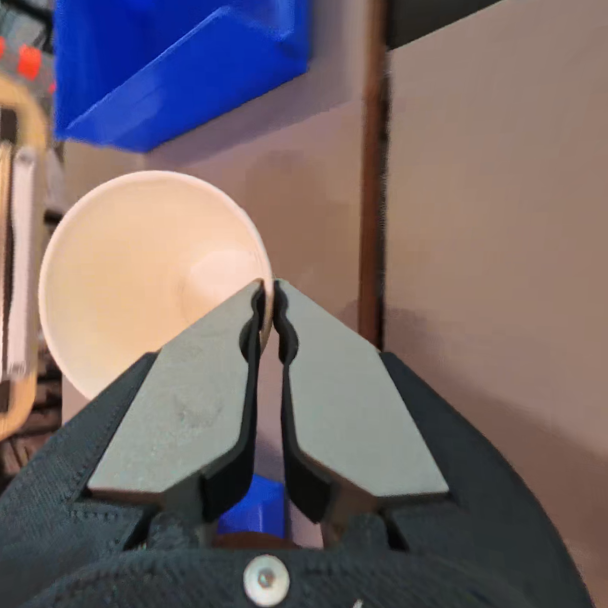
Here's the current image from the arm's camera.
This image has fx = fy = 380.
The z-distance from the camera to the surface at 57,161 is 2237 mm.
The surface at 268,219 is at a depth of 350 mm.
The real-world distance between the surface at 81,227 and the surface at 268,219 is approximately 225 mm.
In camera coordinates, the surface at 81,227 has a depth of 136 mm.
From the surface at 0,444 to the surface at 327,605 it is 4480 mm.
